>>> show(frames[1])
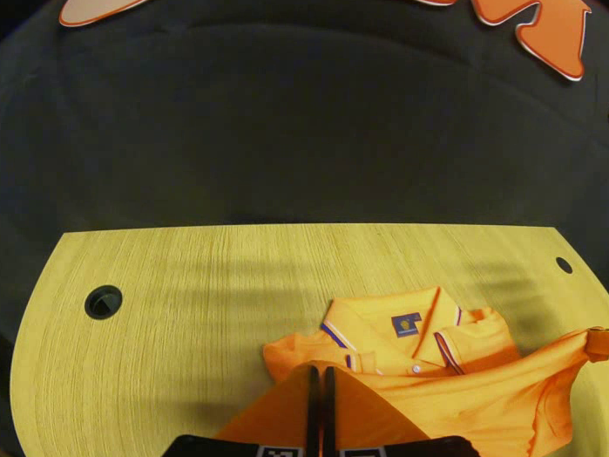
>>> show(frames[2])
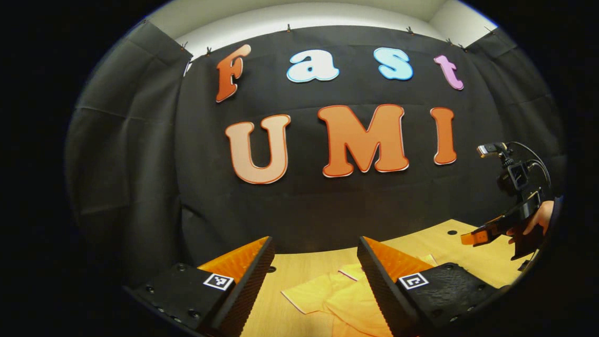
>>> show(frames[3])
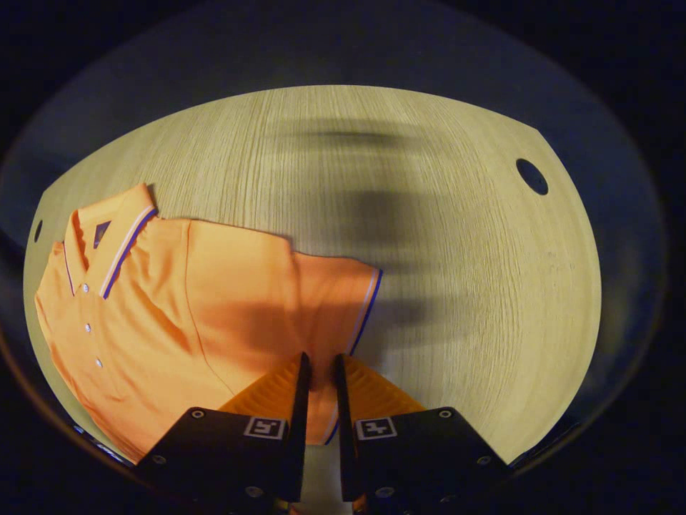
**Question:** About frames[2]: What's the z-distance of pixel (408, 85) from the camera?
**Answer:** 0.618 meters

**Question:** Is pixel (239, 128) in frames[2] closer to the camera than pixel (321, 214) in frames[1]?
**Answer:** No

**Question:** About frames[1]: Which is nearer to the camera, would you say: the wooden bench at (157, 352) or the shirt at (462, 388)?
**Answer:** The shirt

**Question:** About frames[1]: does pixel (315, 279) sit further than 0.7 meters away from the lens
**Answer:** No

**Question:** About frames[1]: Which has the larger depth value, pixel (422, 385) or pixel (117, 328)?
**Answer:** Pixel (117, 328)

